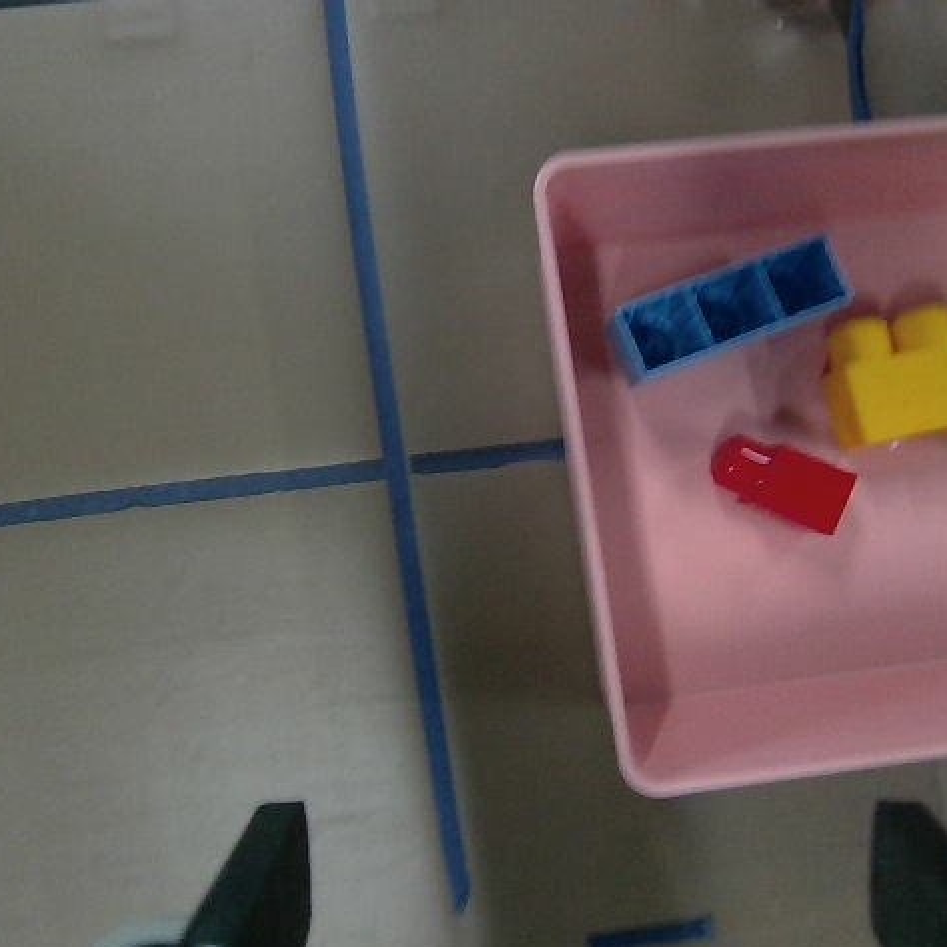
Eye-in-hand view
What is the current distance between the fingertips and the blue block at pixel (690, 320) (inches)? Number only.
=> 11.0
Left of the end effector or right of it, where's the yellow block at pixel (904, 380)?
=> right
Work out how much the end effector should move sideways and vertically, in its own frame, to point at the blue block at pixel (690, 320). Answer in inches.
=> 2.3 to the right and 3.9 up
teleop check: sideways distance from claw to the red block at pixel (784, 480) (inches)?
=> 4.0 to the right
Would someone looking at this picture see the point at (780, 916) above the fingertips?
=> no
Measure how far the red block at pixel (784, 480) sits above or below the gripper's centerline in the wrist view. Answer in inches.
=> 1.2 up
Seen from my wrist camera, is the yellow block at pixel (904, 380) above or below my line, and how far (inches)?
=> 2.9 up
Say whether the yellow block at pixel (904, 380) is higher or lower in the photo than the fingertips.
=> higher
